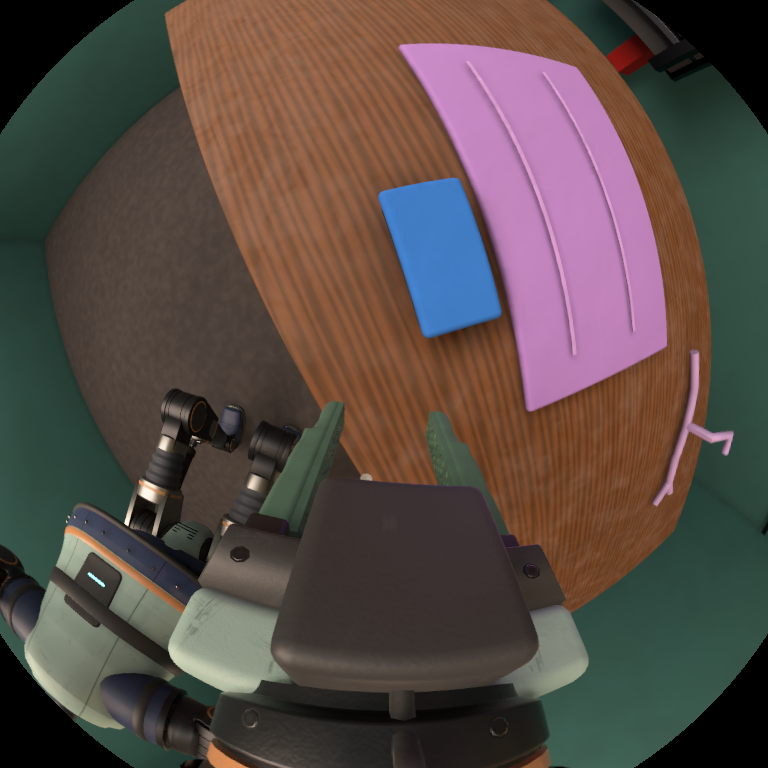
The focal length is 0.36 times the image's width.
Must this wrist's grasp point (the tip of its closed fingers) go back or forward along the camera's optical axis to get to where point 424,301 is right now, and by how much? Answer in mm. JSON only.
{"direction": "forward", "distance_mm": 48}

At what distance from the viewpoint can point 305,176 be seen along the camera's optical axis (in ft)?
0.68

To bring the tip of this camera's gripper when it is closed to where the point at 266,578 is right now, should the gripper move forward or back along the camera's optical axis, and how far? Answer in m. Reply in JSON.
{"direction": "back", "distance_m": 0.124}

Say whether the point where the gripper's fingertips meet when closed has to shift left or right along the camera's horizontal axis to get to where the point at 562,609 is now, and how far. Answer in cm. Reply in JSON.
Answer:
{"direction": "right", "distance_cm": 3.7}

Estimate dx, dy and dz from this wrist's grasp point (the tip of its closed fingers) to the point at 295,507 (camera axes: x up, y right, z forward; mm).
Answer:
(-17, -29, -89)

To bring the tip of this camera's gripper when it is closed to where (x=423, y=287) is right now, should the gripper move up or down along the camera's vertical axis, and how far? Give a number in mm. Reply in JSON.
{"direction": "up", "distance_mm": 99}

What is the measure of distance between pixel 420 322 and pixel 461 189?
0.13 m

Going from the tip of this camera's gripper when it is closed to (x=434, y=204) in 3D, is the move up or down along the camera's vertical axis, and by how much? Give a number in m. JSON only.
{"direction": "up", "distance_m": 0.170}

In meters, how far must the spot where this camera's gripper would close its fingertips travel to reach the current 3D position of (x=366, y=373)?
0.10

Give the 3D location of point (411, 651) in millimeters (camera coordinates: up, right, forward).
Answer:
(-28, 3, 19)

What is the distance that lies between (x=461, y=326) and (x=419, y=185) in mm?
127

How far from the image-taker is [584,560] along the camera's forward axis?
1.323ft

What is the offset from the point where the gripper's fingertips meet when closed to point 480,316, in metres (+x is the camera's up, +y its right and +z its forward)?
(0.079, 0.081, 0.054)

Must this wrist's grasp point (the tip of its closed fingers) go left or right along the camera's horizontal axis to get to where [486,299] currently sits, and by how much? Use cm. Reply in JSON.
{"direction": "right", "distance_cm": 8.6}

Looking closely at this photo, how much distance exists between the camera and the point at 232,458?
109.3cm

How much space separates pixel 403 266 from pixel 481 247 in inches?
2.76

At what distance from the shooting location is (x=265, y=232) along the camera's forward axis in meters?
0.22

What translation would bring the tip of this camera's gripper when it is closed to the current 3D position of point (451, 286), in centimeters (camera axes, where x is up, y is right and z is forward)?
(10.2, 5.4, 4.6)

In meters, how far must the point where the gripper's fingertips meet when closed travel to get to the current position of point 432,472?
0.16

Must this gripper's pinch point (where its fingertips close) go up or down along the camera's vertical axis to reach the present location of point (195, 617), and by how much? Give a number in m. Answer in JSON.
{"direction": "down", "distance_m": 0.021}
